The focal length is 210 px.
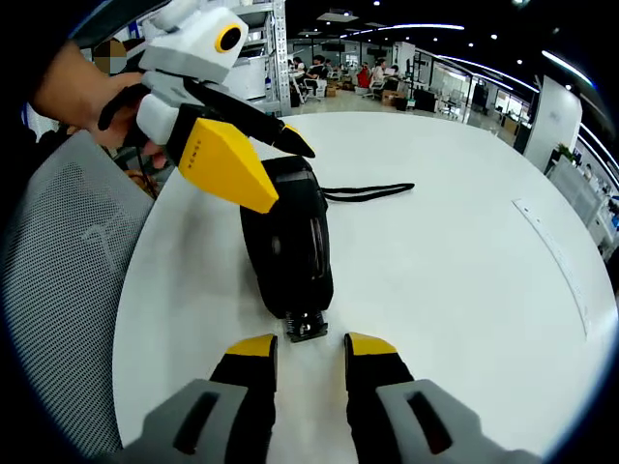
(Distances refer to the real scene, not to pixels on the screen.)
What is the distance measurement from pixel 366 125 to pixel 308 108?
3309 mm

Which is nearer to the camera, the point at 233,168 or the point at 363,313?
the point at 233,168

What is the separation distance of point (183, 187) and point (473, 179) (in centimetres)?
47.2

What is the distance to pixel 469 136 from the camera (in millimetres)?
439

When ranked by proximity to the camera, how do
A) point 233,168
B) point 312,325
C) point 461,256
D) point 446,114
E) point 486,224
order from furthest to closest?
point 446,114
point 486,224
point 461,256
point 312,325
point 233,168

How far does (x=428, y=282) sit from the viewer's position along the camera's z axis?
5.74 inches

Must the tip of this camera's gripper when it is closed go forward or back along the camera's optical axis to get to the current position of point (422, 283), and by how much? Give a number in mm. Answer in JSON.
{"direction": "forward", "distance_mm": 20}

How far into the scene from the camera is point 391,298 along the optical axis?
14.0 cm

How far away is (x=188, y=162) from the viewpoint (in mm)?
69

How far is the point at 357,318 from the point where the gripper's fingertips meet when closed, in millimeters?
29

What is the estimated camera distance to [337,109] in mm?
2972

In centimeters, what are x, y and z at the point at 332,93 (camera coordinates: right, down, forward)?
(43.2, -323.0, 364.4)

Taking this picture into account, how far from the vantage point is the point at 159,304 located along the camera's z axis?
13.7 cm

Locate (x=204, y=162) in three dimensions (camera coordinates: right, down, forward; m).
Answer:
(-0.042, -0.030, 0.068)

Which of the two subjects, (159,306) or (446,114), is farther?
(446,114)

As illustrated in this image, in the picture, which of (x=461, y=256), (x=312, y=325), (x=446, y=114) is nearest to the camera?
(x=312, y=325)

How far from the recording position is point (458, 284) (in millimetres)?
141

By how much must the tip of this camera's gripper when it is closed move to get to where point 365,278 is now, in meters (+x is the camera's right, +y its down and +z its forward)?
(0.037, -0.032, 0.027)

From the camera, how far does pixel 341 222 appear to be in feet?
0.63

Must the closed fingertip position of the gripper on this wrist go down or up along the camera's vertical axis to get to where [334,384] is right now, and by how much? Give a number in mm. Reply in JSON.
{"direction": "down", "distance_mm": 27}

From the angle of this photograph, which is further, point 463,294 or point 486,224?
point 486,224

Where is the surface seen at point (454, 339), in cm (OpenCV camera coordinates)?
(10.5, 7.4, 11.2)

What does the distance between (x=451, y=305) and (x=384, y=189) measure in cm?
15.0

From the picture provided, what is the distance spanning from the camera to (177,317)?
13.1 centimetres

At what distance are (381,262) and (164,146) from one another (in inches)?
6.59

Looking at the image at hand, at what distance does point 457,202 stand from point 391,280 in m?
0.16

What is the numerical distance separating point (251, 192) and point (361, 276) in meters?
0.11
